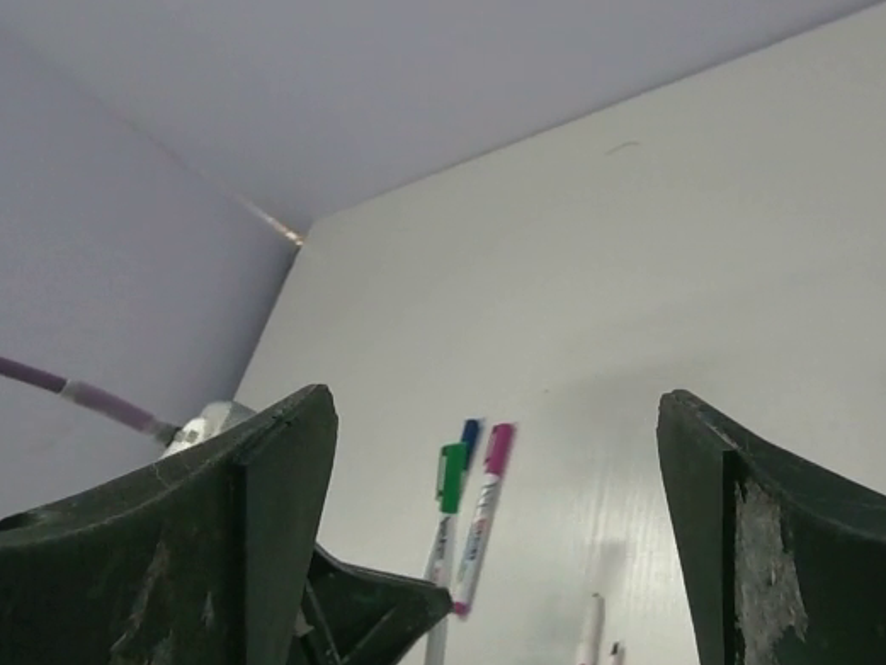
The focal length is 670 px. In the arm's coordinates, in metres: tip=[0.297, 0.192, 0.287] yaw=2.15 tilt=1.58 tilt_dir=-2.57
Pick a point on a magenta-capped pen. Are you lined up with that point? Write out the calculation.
Magenta-capped pen: at (483, 514)
Where the gripper would land if lowered vertically: (840, 655)
Error right in the image ≈ -0.213 m
Error up in the image ≈ 0.122 m
Image right, in the arm's axes = (cos(yaw), sin(yaw)) = (cos(2.15), sin(2.15)) = (-0.547, 0.837)
Image up, in the arm's axes = (-sin(yaw), cos(yaw)) = (-0.837, -0.547)
Move = error right · image right + error up · image up = -0.213 · (-0.547, 0.837) + 0.122 · (-0.837, -0.547) = (0.014, -0.245) m
Goal = tip + move = (0.297, 0.192) + (0.014, -0.245) = (0.311, -0.053) m
Distance to move = √(0.014² + (-0.245)²) = 0.245 m
Lined up (within 0.02 m)? 0.245 ≥ 0.02, so no
